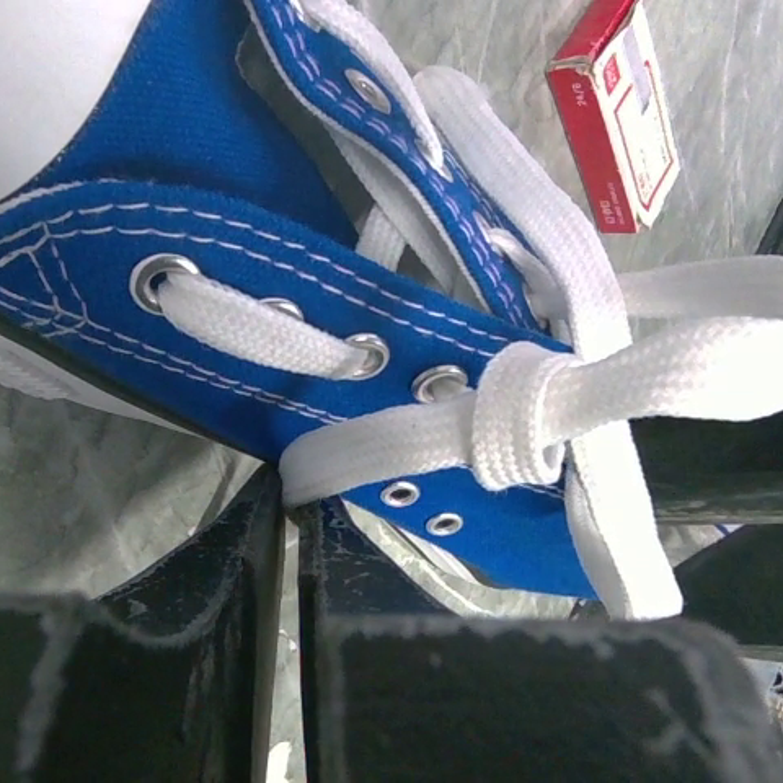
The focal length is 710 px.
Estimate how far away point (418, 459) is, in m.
0.111
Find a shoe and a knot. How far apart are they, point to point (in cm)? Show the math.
Shoe: at (75, 178), depth ≈ 8.4 cm
Knot: at (517, 455), depth ≈ 10.2 cm
Offset across the image ≈ 6.8 cm
Depth offset = 10.2 - 8.4 = 1.8 cm
Total distance = √(offset across the image² + depth offset²) = √(6.8² + 1.8²) = 7.0 cm
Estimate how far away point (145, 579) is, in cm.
8.7
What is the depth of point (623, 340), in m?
0.116
